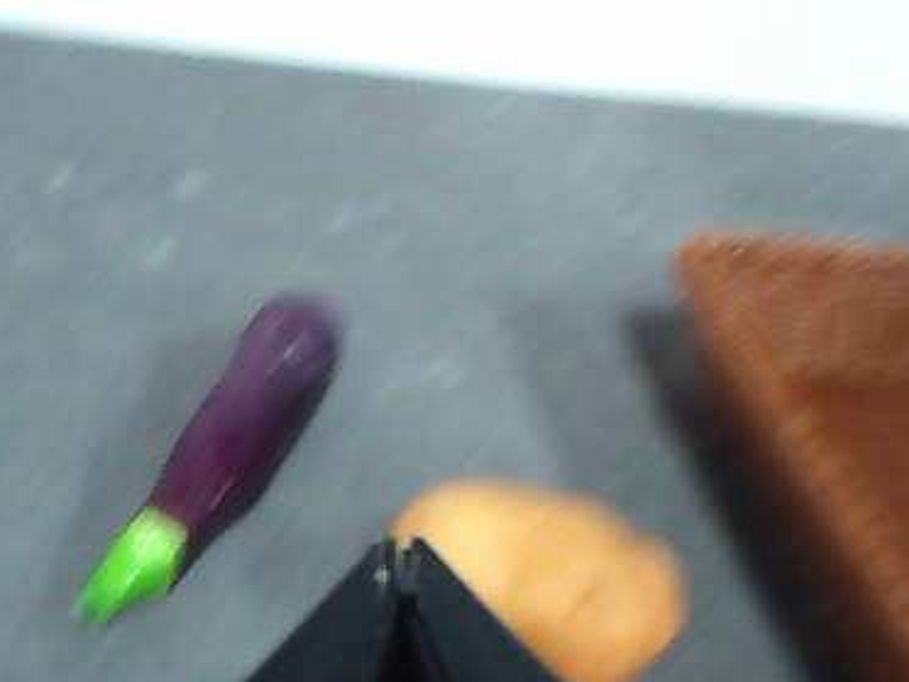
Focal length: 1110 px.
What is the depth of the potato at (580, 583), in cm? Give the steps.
Physical size ≈ 7.9 cm
Opposite edges: (458, 482), (663, 652)
Size in pixels = √((663 − 458)² + (652 − 482)²) = 266 px
Distance from the camera = focal length × physical size ÷ size in pixels = 1110 × 7.9 ÷ 266 = 33.0 cm
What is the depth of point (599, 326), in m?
0.553
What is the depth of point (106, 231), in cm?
53.9
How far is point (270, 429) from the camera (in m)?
0.393
